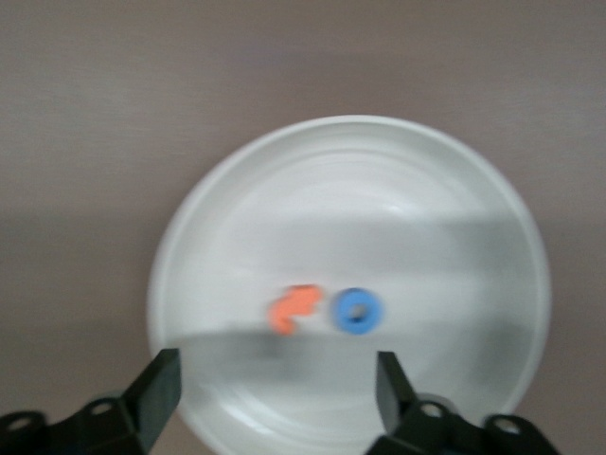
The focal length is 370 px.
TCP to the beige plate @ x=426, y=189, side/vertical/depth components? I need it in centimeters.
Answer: right by 7.4; up by 7.7; forward by 3.6
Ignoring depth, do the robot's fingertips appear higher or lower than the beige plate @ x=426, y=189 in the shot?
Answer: lower
